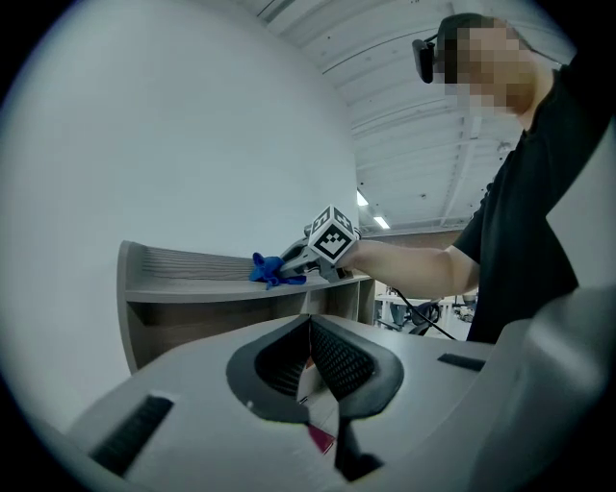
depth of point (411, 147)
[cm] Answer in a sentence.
From the viewpoint of this photo, point (411, 147) is 154.5 cm away.
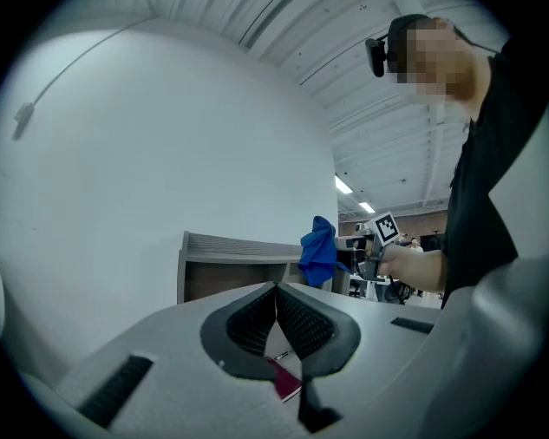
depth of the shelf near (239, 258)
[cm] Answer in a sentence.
From the viewpoint of this photo, the shelf near (239, 258) is 33.3 cm away.
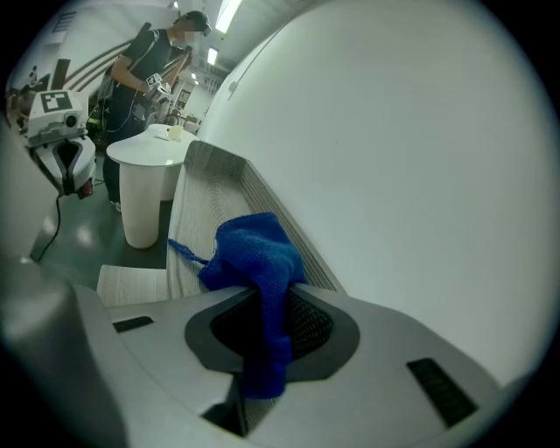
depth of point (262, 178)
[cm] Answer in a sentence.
From the viewpoint of this photo, point (262, 178) is 23.0 cm away.
